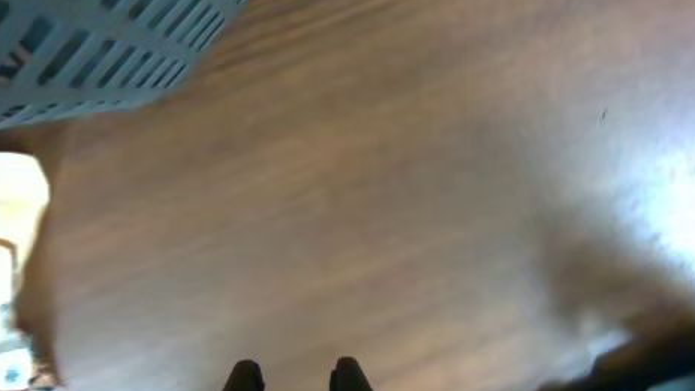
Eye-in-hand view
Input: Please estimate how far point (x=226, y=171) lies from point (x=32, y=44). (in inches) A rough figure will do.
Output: 9 inches
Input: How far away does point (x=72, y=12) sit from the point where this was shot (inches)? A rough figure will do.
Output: 6 inches
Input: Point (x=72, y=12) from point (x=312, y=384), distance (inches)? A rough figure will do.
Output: 12 inches
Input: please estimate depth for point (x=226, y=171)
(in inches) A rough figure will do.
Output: 14 inches
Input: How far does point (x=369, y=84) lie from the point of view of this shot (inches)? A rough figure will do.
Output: 14 inches
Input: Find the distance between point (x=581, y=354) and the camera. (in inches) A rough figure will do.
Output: 15 inches
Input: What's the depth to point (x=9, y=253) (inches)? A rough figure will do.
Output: 13 inches
